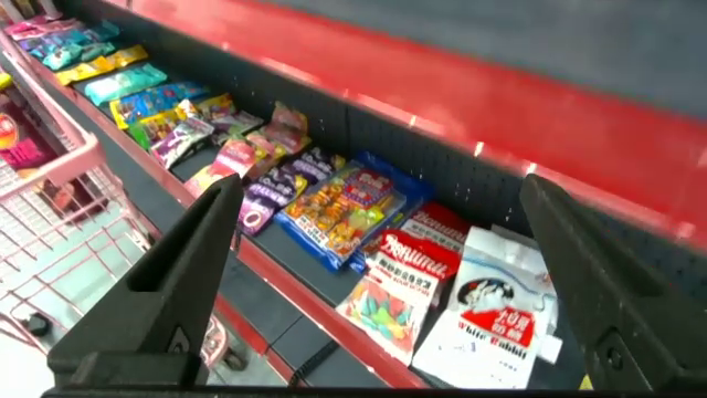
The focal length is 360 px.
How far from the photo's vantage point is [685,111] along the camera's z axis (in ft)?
0.412

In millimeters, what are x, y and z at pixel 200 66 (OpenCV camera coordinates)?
(-436, -381, 1042)

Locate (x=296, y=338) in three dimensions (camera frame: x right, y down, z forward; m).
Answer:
(-0.141, 0.352, 0.922)

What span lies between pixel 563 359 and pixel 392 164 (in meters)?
0.421

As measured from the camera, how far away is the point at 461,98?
0.169 metres

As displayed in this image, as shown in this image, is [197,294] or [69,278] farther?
[69,278]

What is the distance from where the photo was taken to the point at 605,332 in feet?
0.270

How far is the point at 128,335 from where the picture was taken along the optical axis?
0.069 meters

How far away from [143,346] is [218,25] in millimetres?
268

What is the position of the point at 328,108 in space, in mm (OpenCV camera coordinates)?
(-50, -189, 762)

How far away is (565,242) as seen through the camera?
0.101 m

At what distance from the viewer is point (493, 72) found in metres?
0.159

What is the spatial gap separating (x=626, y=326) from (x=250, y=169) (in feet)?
2.338

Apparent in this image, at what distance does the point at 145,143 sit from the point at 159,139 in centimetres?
3.3

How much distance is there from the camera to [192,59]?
1046 mm

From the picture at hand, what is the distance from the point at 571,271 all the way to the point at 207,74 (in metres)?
1.124

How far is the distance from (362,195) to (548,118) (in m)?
0.509

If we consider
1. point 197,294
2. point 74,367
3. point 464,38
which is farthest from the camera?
point 464,38

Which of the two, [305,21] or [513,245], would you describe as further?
[513,245]

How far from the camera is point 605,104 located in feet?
0.450

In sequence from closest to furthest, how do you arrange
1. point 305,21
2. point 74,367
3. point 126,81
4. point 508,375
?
point 74,367 → point 305,21 → point 508,375 → point 126,81

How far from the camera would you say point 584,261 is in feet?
0.297

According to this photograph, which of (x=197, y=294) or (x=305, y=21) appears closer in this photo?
(x=197, y=294)
